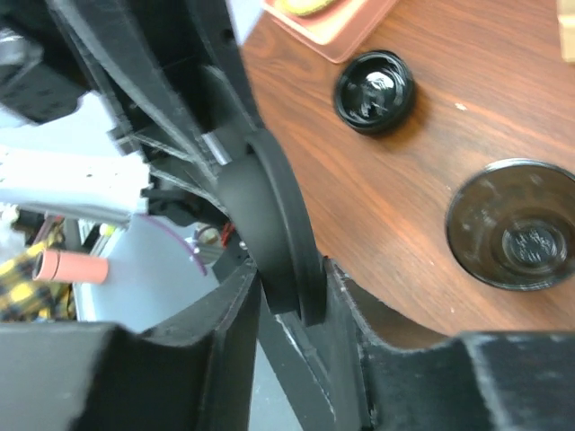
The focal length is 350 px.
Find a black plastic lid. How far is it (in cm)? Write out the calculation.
Location: (374, 94)
Endpoints: (349, 124), (402, 61)
Span in pixels = sqrt((402 - 349)^2 + (124 - 61)^2) = 82 px
Real span ≈ 8.5 cm
Depth = focal length * real span / span in pixels = 350 * 8.5 / 82 = 36.3 cm
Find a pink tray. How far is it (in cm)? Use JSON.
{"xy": [334, 31], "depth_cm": 46.5}
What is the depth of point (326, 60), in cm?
51.2
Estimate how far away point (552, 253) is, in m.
0.288
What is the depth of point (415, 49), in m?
0.418
